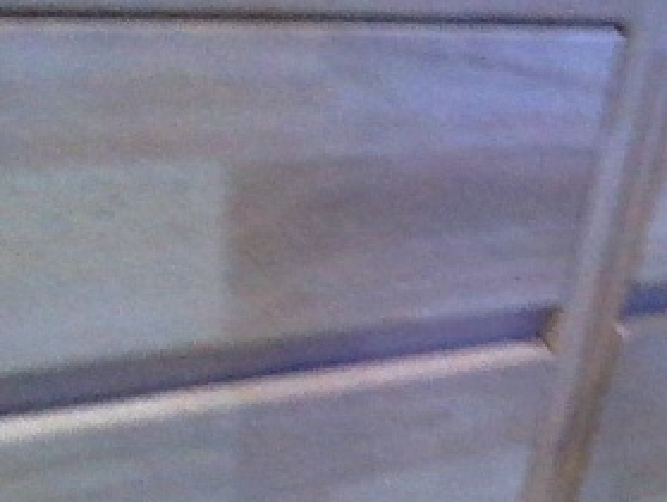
[request] How far does the surface at (x=271, y=103) lie from the point of view of this shot?
1. 22.6 inches
2. 8.5 inches
3. 13.9 inches
4. 5.2 inches
[reply] 3. 13.9 inches
[request] Give me the depth of the surface at (x=522, y=56).
1. 9.1 inches
2. 5.6 inches
3. 14.8 inches
4. 3.5 inches
[reply] 3. 14.8 inches
[request] Tell me which of the surface at (x=331, y=429) and the surface at (x=142, y=276) sits nearer to the lens.
1. the surface at (x=142, y=276)
2. the surface at (x=331, y=429)
[reply] 1. the surface at (x=142, y=276)
[request] how far is the surface at (x=665, y=386) from the surface at (x=271, y=103) in real life
1. 21.8 inches
2. 11.4 inches
3. 41.6 inches
[reply] 2. 11.4 inches
